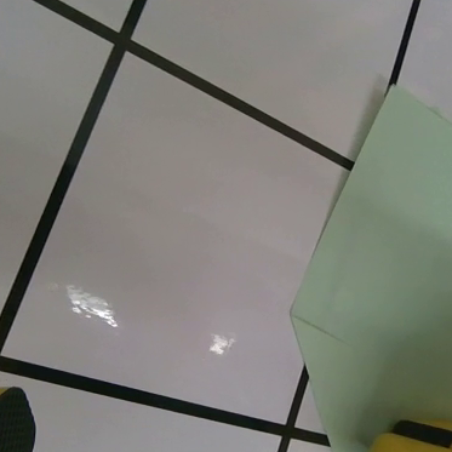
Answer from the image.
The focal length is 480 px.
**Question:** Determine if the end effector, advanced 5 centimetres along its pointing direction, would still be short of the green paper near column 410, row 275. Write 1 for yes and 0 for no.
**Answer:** 1

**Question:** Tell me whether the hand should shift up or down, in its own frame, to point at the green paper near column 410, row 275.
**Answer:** down

